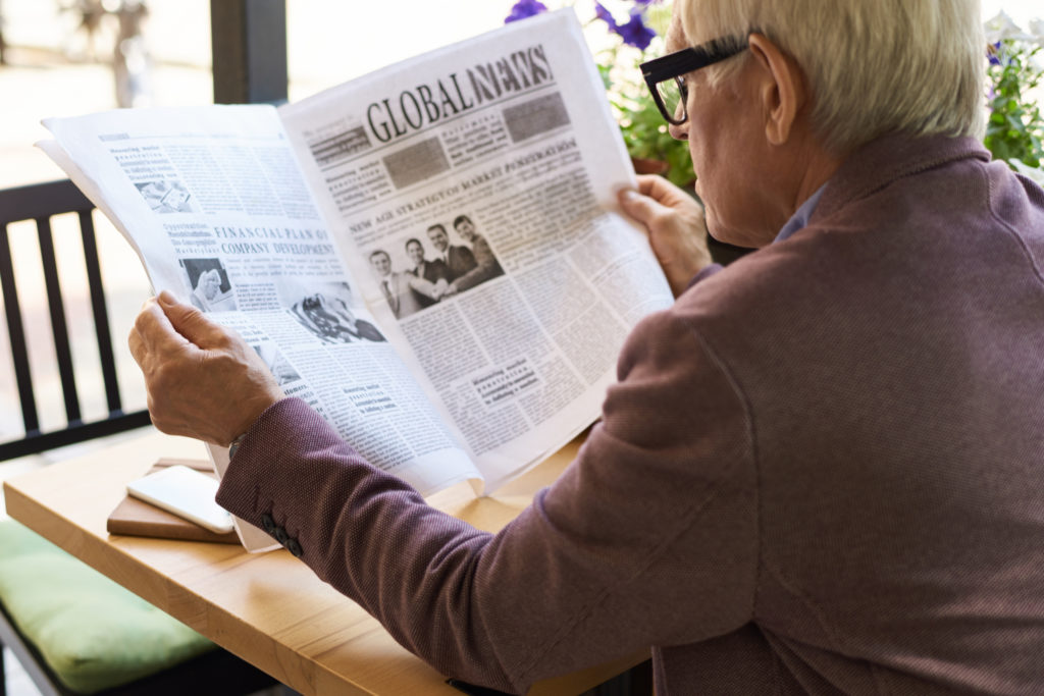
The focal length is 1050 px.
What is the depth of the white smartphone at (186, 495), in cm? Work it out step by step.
Edge pixels: (128, 483), (234, 530)
Physical size across the view ≈ 10.0 cm
Apparent size = √((234 - 128)² + (530 - 483)²) = 116 px
Depth = focal length · physical size / apparent size = 1050 · 10.0 / 116 = 90.5 cm
